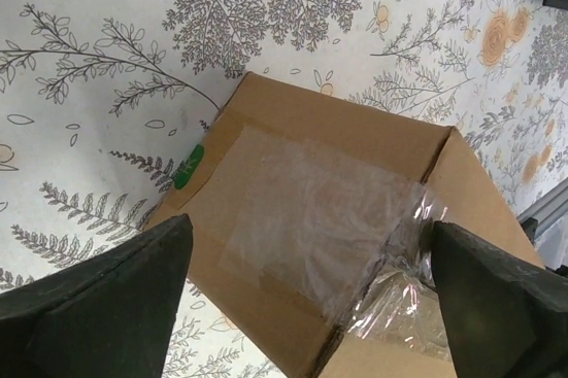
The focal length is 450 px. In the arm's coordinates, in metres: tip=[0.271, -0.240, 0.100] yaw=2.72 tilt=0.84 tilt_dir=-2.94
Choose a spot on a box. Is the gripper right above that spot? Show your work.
Box: at (309, 167)
Going straight down, the gripper lands at: (310, 232)
Error right in the image ≈ 0.017 m
Error up in the image ≈ 0.013 m
Image right, in the arm's axes = (cos(yaw), sin(yaw)) = (cos(2.72), sin(2.72)) = (-0.912, 0.409)
Image up, in the arm's axes = (-sin(yaw), cos(yaw)) = (-0.409, -0.912)
Move = error right * image right + error up * image up = 0.017 * (-0.912, 0.409) + 0.013 * (-0.409, -0.912) = (-0.021, -0.005) m
New position = tip + move = (0.271, -0.240) + (-0.021, -0.005) = (0.250, -0.245) m
Length of the move = sqrt((-0.021)^2 + (-0.005)^2) = 0.022 m
Lined up (within 0.02 m)? 0.022 >= 0.02, so no
